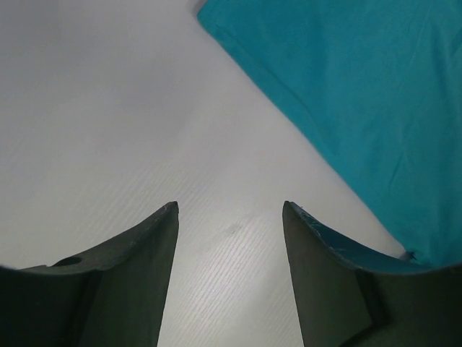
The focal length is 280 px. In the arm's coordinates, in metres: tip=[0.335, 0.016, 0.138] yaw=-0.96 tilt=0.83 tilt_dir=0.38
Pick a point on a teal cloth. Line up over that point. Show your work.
Teal cloth: at (363, 74)
Going straight down, the gripper lands at: (199, 182)
Offset right in the image ≈ 0.176 m
Offset up in the image ≈ 0.110 m
Image right, in the arm's axes = (cos(yaw), sin(yaw)) = (cos(-0.96), sin(-0.96)) = (0.574, -0.819)
Image up, in the arm's axes = (-sin(yaw), cos(yaw)) = (0.819, 0.574)
Move = offset right × image right + offset up × image up = 0.176 × (0.574, -0.819) + 0.110 × (0.819, 0.574) = (0.191, -0.081) m
Target = tip + move = (0.335, 0.016) + (0.191, -0.081) = (0.526, -0.065) m
Distance to move = √(0.191² + (-0.081)²) = 0.207 m
Lined up already (within 0.02 m)? 0.207 ≥ 0.02, so no
